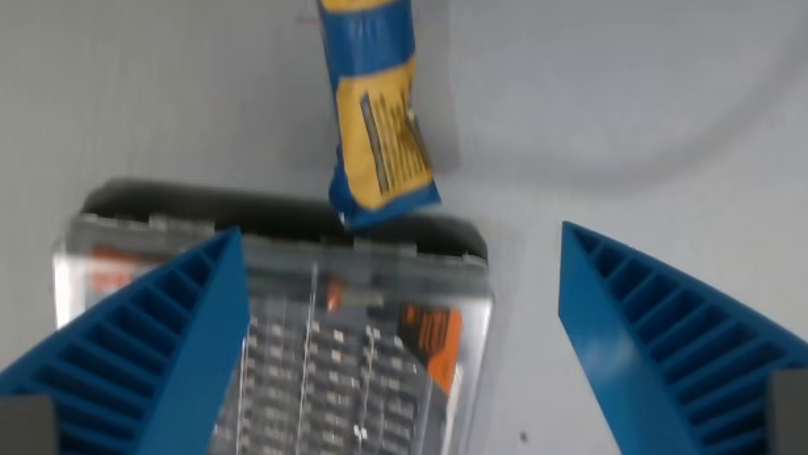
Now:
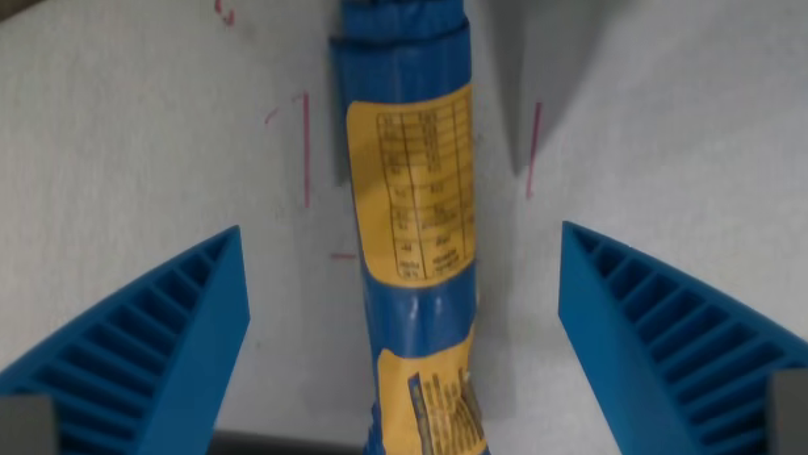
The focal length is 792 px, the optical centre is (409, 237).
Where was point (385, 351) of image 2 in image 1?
[341, 79]
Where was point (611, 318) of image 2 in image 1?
on the gripper
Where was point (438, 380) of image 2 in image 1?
[384, 100]
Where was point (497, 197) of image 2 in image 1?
out of view
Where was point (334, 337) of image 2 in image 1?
[303, 96]
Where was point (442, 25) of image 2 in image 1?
out of view
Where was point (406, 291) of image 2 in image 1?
[352, 14]
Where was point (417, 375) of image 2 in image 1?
[366, 94]
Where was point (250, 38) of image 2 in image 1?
out of view
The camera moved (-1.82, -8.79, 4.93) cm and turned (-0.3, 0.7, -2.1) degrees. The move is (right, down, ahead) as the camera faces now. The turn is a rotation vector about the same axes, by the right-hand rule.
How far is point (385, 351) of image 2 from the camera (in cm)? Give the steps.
In image 1: (341, 79)
Lens distortion: small
With the camera's turn undone = (341, 79) rotated by (0.3, -0.7, 2.1) degrees = (337, 72)
Disparity in y = 72 - 351 = -279 px
Pixels from centre = 72 - 237 = -165 px
Depth = (focal length · move down - pixels from centre · move ahead) / disparity = (792 · (-8.79) - (-165) · 4.93) / (-279) = (-6961.68 - (-813.45)) / (-279) = -6148.23 / (-279) = 22.0 cm
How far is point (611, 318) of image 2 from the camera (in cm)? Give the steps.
In image 1: it moves with the camera, so can't triangulate
Depth ≈ 12.8 cm
